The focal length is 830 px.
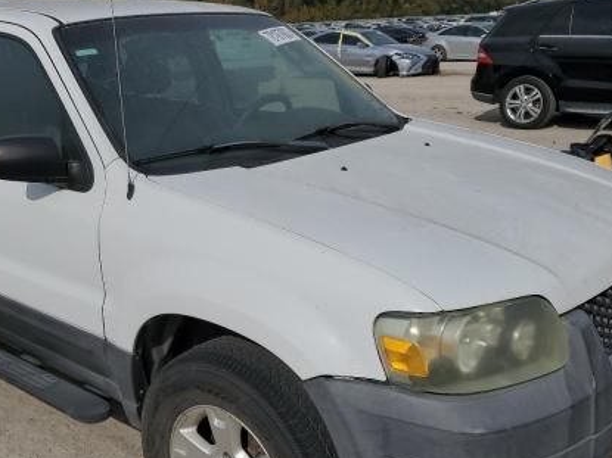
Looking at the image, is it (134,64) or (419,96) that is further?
(419,96)

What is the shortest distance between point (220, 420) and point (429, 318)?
0.79 metres

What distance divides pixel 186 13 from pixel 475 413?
232 cm

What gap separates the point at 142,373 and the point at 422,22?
6547cm

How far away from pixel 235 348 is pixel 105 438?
1.49 m

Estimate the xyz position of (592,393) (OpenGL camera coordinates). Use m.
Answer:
(0.79, -0.46, -2.36)

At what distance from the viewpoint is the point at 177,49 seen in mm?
3496

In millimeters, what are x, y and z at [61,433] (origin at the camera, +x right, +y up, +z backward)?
(-1126, -944, -3715)

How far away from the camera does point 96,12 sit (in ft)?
11.2

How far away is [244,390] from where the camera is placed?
2401 millimetres

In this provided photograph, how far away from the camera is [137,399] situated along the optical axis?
117 inches

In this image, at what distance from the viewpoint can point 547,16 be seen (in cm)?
1209

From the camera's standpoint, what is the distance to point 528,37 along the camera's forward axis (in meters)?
12.1

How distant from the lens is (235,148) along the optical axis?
3124mm

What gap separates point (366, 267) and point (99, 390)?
1419 mm

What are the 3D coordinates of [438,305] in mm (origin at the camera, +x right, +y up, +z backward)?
(343, -200, -2179)

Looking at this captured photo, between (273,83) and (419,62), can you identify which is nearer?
(273,83)

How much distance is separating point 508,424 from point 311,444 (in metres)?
0.53

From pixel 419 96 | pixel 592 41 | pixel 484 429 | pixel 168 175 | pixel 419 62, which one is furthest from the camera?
pixel 419 62

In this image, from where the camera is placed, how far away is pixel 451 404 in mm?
2174

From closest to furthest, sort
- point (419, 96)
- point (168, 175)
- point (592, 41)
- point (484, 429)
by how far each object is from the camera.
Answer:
point (484, 429) < point (168, 175) < point (592, 41) < point (419, 96)

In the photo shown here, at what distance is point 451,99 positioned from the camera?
1727 centimetres

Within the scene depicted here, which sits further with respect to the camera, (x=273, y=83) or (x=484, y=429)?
(x=273, y=83)
